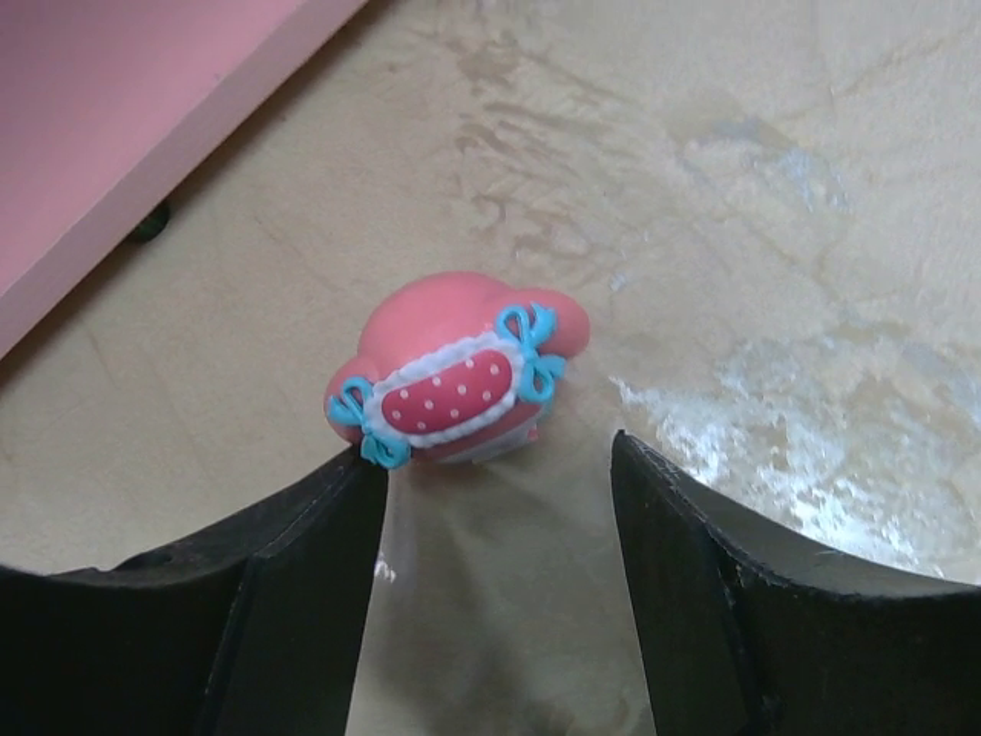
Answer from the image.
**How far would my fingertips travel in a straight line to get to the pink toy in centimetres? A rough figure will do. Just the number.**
4

